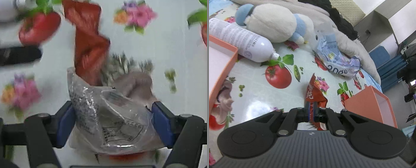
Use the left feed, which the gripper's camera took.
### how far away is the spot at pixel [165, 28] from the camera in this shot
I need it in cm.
26.2 cm

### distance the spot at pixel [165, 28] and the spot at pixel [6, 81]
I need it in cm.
21.7 cm

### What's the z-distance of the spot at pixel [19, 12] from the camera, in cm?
31.1 cm

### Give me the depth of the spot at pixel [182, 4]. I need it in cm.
27.4 cm

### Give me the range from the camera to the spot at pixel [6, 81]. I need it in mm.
272 mm

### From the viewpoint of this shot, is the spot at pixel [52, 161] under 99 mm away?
yes

